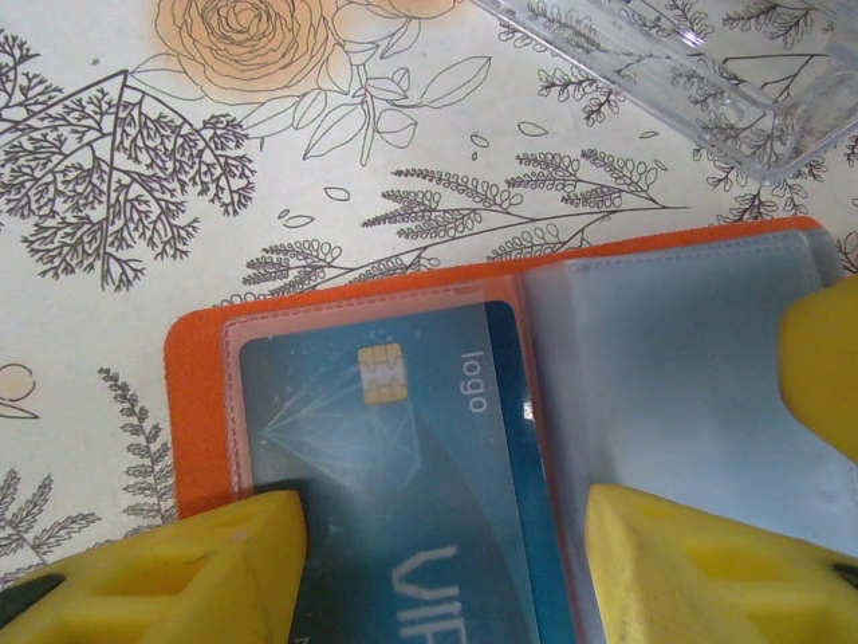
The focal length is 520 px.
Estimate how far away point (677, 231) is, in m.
0.122
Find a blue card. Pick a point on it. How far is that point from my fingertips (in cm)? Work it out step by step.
Where the fingertips would meet: pixel (443, 514), depth: about 9.4 cm
Blue card: pixel (394, 419), depth: about 9.7 cm
Ahead = object depth - fingertip depth = 9.7 - 9.4 = 0.3 cm
Right of the fingertips: about -0.9 cm
Down from the fingertips: about -1.6 cm
Total distance = sqrt(ahead^2 + right^2 + down^2) = sqrt(0.3^2 + (-0.9)^2 + (-1.6)^2) = 1.9 cm
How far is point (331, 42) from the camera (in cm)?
11.9
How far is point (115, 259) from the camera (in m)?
0.104
